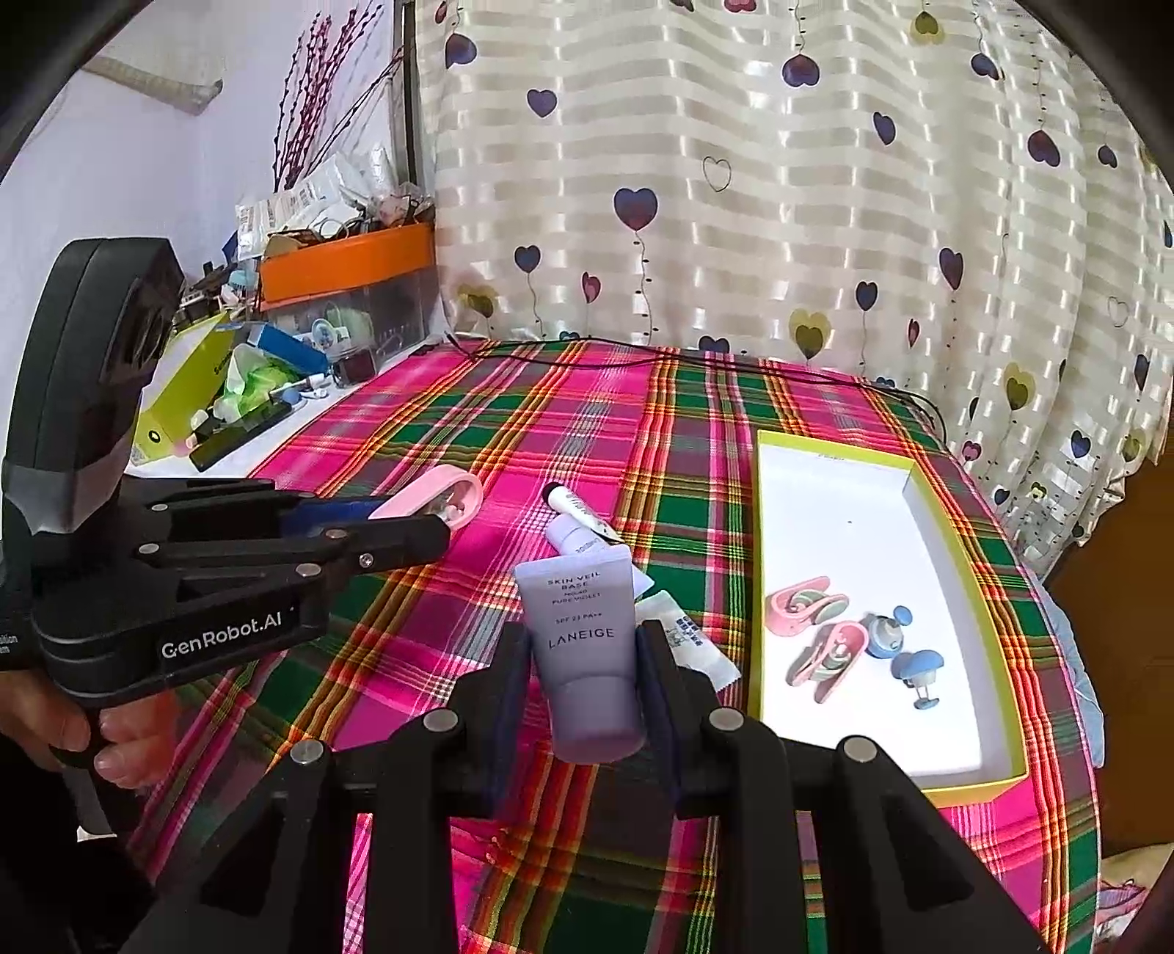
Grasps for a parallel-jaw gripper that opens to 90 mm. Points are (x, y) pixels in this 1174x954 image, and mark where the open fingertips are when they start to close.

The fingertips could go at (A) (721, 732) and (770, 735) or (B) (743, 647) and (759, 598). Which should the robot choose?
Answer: A

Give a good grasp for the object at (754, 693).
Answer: [[726, 666], [773, 672]]

